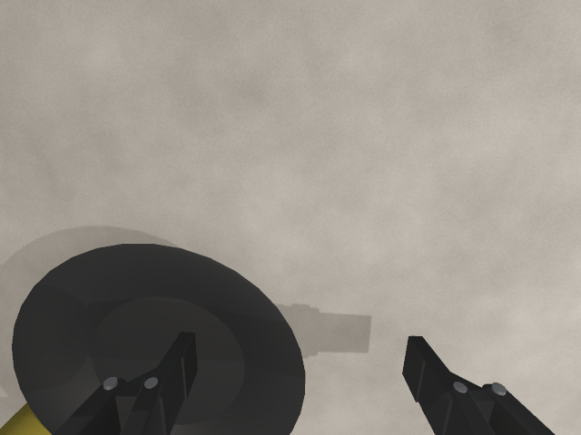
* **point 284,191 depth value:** 5.5 inches
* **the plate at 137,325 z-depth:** 6.2 inches
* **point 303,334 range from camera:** 6.4 inches
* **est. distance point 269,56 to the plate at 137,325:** 6.0 inches
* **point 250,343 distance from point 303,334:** 1.2 inches
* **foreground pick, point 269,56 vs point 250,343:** Point 269,56
